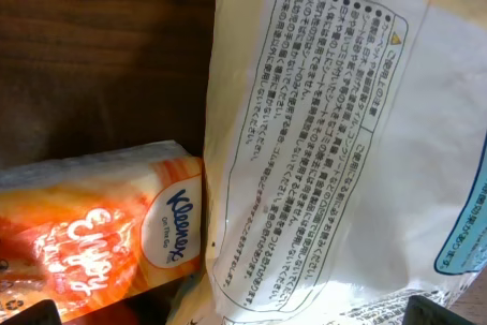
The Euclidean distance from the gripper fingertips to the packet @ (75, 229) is 2 in.
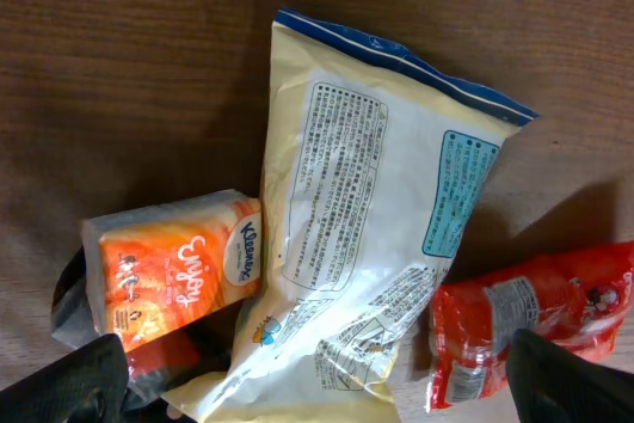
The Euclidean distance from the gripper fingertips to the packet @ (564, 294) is 8 in.
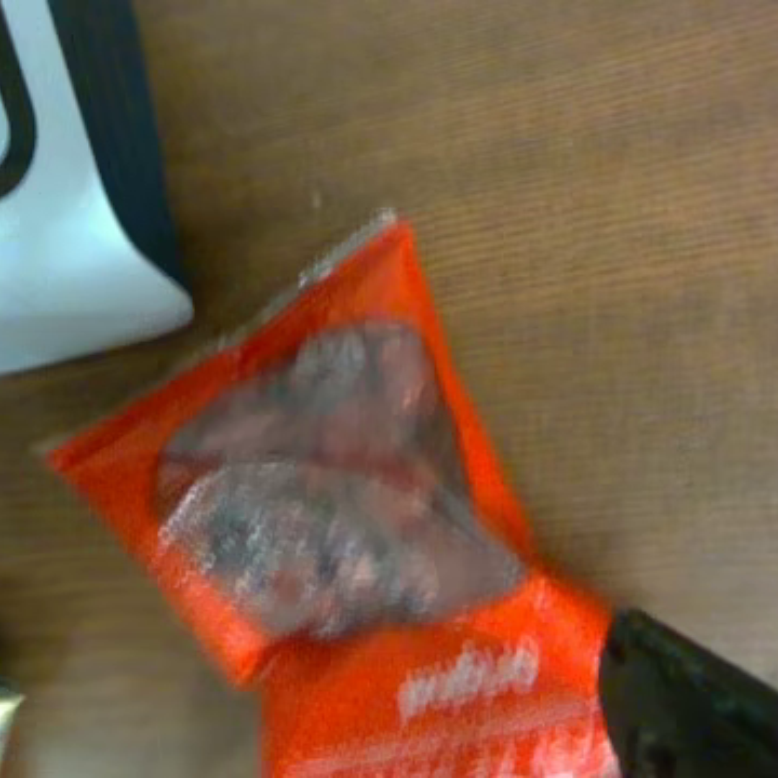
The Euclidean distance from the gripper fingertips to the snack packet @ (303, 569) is 3 in.
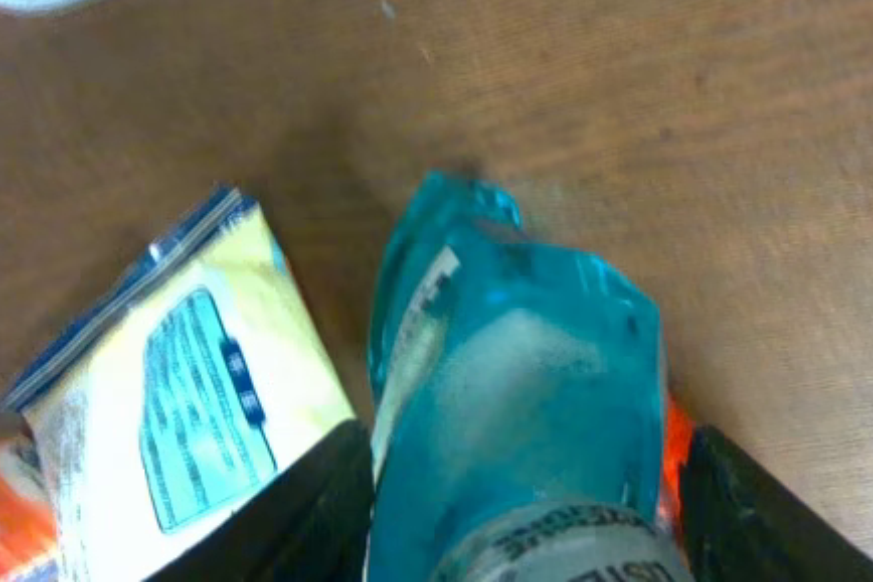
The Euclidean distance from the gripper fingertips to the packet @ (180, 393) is 5 in.
